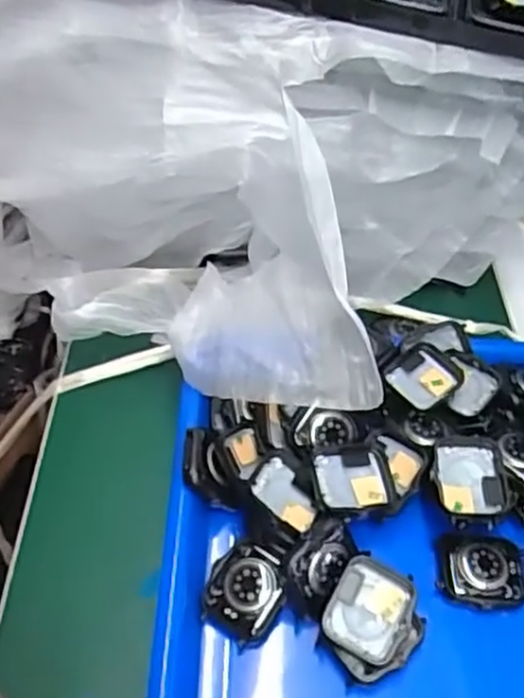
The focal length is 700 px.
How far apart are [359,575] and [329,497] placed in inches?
1.59

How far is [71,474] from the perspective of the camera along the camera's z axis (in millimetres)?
461

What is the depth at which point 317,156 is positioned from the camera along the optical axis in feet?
1.154

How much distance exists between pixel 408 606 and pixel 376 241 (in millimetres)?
231

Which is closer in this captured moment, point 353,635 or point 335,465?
point 353,635

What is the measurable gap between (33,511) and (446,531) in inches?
10.38

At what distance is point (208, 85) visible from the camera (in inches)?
13.44

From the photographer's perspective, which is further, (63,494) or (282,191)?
(63,494)

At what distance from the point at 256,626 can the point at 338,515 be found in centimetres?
6.5

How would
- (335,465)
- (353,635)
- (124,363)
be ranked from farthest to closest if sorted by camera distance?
(124,363), (335,465), (353,635)

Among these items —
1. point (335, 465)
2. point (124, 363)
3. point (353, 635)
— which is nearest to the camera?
point (353, 635)

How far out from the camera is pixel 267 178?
1.186 feet

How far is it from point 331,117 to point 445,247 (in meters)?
0.117

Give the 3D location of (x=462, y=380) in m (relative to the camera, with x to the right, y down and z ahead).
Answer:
(0.117, 0.018, 0.404)

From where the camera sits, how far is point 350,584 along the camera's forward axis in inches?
13.41

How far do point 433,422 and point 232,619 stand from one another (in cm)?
15.1

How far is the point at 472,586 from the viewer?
1.148 feet

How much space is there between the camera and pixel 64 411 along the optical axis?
44.1 centimetres

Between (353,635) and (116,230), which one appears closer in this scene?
(353,635)

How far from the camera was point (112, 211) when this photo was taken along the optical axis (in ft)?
1.384

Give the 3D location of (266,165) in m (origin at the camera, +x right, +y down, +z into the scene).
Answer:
(0.002, -0.093, 0.353)

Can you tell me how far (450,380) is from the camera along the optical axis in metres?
0.409

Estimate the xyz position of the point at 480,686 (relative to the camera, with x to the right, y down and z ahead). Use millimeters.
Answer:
(105, 161, 334)
